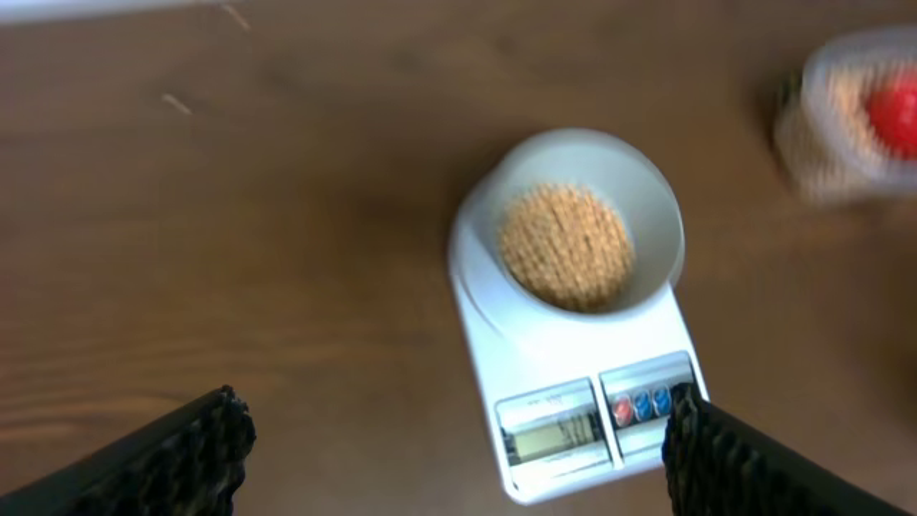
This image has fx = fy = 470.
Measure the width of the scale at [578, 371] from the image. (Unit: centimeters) 13.1
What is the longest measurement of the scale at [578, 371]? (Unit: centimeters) 23.5
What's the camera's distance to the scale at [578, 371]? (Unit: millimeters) 311
